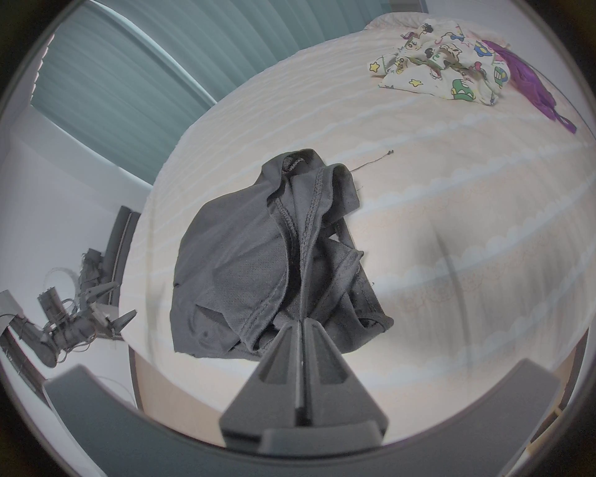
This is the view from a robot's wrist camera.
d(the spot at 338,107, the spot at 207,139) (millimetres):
517
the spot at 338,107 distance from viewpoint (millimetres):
228
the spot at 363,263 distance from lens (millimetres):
136
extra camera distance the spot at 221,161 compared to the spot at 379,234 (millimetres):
208
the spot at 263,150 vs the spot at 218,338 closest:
spot at 218,338
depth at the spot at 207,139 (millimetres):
502
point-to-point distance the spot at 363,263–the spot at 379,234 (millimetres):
30
